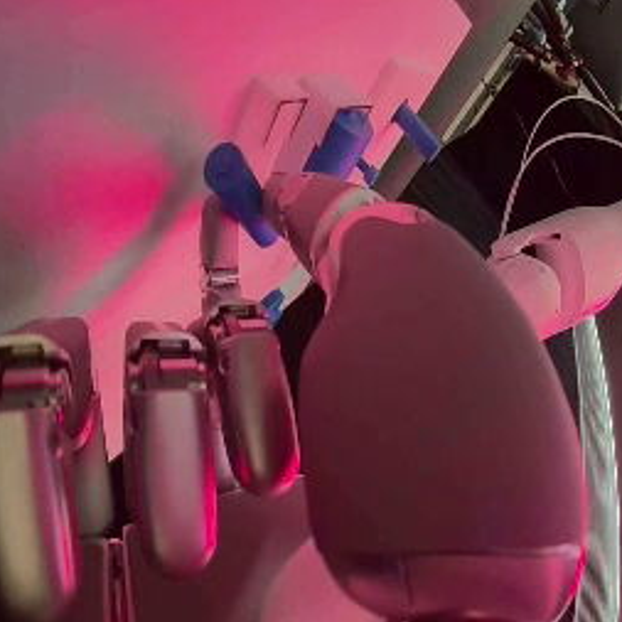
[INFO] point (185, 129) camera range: 3.8 in
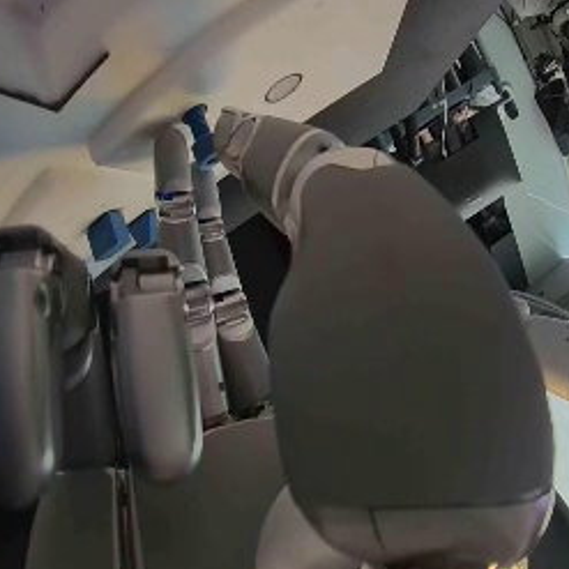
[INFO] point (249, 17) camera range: 3.3 in
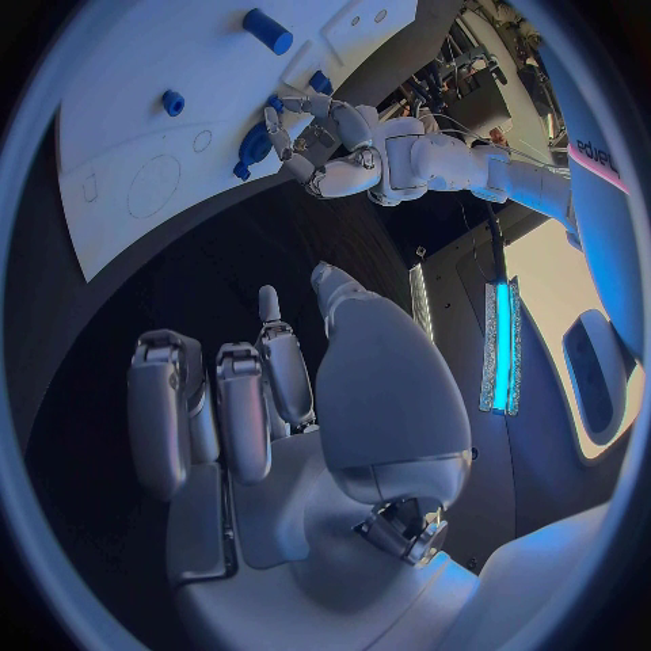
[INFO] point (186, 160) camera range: 5.2 in
